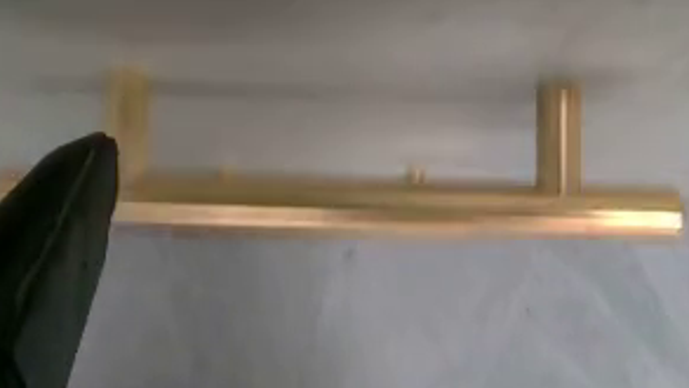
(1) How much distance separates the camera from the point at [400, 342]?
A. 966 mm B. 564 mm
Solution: B. 564 mm
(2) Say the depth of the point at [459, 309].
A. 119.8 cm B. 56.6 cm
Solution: B. 56.6 cm
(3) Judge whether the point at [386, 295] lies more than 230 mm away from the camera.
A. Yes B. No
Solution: A. Yes
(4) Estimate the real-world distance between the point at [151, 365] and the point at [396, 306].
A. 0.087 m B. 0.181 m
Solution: B. 0.181 m
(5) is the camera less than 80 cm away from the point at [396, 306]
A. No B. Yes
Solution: B. Yes
